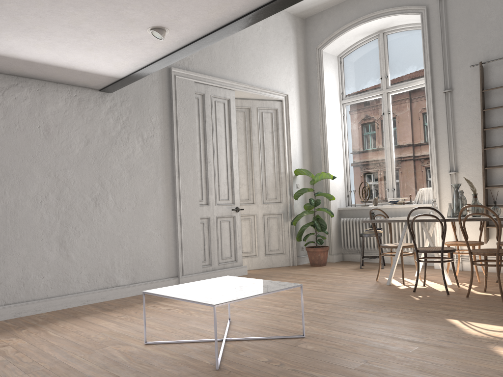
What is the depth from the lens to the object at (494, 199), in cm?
472.8
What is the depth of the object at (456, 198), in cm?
512.8
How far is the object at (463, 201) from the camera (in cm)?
497.8
